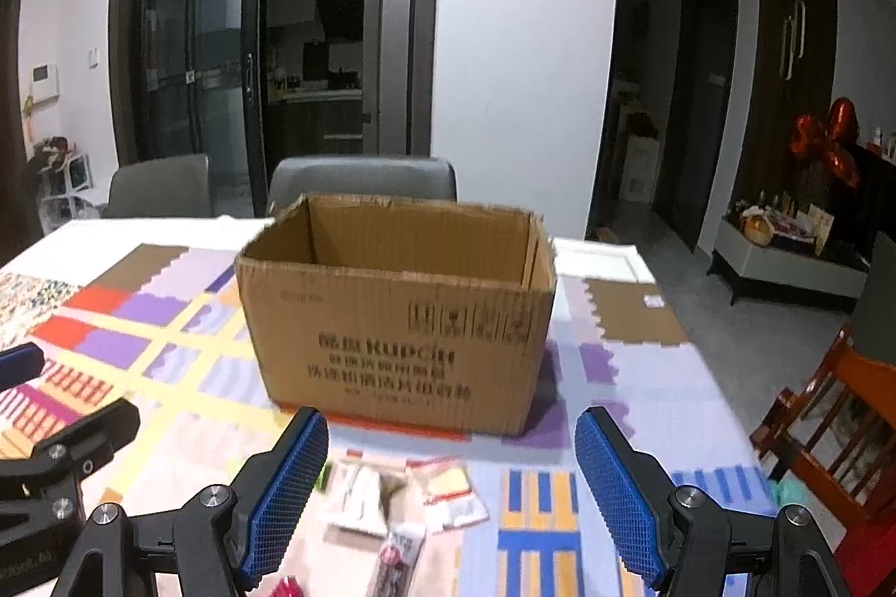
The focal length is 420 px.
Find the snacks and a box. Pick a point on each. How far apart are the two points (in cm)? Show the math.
Snacks: pixel (389, 563), depth ≈ 22.6 cm
Box: pixel (399, 321), depth ≈ 28.2 cm
Difference across the image ≈ 15.5 cm
Depth difference = 28.2 − 22.6 = 5.6 cm
Total distance = √(difference across the image² + depth difference²) = √(15.5² + 5.6²) = 16.5 cm
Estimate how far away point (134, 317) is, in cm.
45.3
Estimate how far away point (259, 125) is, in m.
1.465
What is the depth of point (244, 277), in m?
0.279
